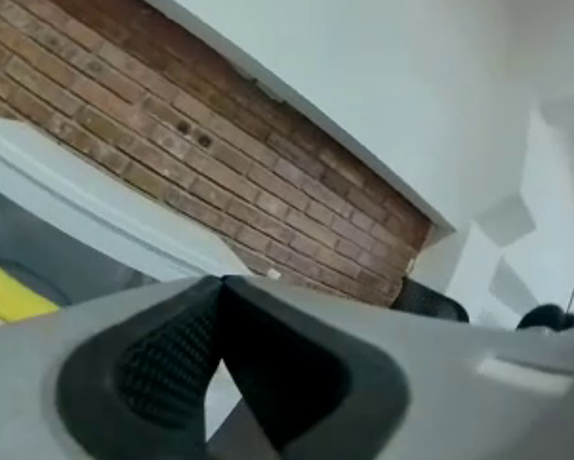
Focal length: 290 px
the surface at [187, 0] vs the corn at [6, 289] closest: The corn at [6, 289].
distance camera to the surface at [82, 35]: 48.4 centimeters.
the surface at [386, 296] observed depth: 127.9 centimeters.
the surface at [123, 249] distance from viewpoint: 26.5 centimeters.
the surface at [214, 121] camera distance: 72.4 centimeters.
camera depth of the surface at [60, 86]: 50.1 centimeters.
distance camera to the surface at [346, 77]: 74.5 centimeters.
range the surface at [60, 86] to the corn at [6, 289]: 54.6 centimeters.
